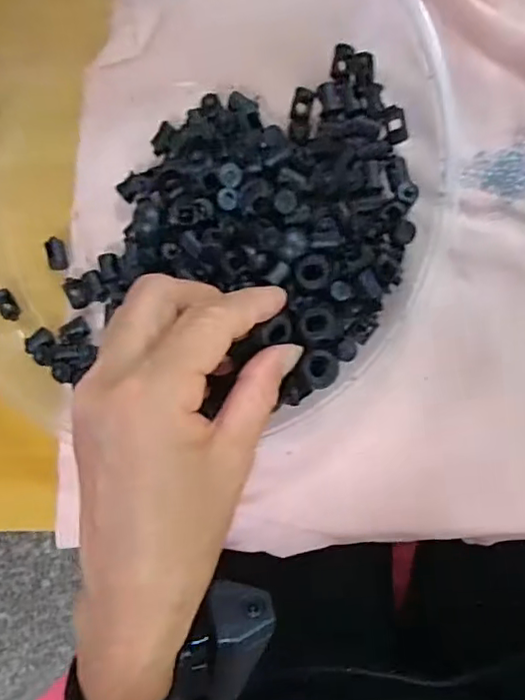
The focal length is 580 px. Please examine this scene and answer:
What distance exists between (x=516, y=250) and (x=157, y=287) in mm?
164

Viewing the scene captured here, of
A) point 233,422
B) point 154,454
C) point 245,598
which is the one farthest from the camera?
point 245,598

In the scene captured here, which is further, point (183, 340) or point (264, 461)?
point (264, 461)

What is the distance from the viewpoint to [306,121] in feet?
0.93

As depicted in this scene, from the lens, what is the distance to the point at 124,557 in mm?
192

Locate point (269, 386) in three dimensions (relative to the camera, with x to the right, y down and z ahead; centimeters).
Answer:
(0.4, 1.7, 23.6)

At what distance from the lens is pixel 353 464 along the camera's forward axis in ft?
0.89

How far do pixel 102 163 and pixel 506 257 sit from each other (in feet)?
0.64

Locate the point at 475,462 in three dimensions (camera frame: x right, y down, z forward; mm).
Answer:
(102, 55, 264)

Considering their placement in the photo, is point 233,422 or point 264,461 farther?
point 264,461

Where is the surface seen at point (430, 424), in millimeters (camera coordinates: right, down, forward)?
(81, 37, 270)

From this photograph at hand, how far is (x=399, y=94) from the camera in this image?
27.7 centimetres

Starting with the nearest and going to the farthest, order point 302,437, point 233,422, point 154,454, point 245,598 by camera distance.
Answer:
point 154,454, point 233,422, point 245,598, point 302,437

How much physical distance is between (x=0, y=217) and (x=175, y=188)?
91 mm

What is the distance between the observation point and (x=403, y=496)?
26.9 centimetres

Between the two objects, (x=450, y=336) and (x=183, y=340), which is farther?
(x=450, y=336)

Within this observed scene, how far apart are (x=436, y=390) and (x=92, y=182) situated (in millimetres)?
193

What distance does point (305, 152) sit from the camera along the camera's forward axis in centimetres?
27.6

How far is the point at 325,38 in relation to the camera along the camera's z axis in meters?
0.29

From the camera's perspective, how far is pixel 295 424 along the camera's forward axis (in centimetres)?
27.4

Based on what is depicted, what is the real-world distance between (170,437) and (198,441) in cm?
1.2

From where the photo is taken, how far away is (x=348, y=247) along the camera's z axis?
0.875ft

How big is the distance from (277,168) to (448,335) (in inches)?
4.22
